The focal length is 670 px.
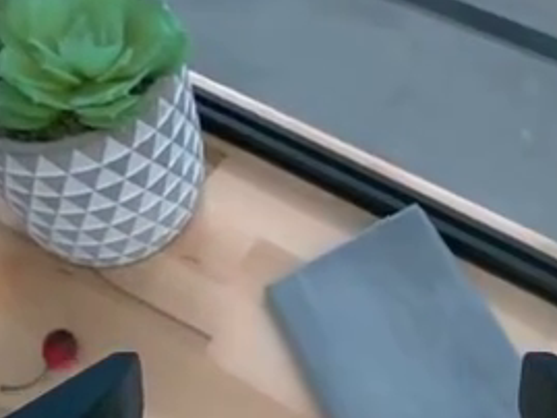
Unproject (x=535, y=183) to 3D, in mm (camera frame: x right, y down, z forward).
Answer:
(560, -55, 1473)

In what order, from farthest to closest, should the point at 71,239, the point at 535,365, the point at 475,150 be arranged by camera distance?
the point at 475,150
the point at 71,239
the point at 535,365

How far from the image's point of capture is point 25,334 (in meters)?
0.413

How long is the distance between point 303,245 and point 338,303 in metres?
0.053

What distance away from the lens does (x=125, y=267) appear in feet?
1.428

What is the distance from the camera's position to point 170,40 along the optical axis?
348 millimetres

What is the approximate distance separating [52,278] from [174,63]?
0.170 m

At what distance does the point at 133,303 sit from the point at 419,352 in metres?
0.179

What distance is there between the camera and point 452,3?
1791 millimetres

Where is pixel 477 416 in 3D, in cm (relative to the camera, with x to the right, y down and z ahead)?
(11.2, 11.8, 37.1)

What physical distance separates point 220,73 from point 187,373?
132.6 centimetres

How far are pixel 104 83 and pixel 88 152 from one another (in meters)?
0.034

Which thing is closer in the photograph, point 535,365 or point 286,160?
point 535,365

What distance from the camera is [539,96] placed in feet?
5.298

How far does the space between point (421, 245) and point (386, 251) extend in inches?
0.86

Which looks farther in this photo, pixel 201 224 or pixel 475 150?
pixel 475 150

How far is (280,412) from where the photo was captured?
15.07 inches

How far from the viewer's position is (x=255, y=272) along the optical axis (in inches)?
16.98

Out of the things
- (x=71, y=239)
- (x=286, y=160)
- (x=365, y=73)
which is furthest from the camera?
(x=365, y=73)

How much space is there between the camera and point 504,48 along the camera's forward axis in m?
1.701

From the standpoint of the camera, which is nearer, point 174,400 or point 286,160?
point 174,400

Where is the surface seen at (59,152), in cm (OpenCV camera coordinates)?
(-10.6, -2.7, 33.1)

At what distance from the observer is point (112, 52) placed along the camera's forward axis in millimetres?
333
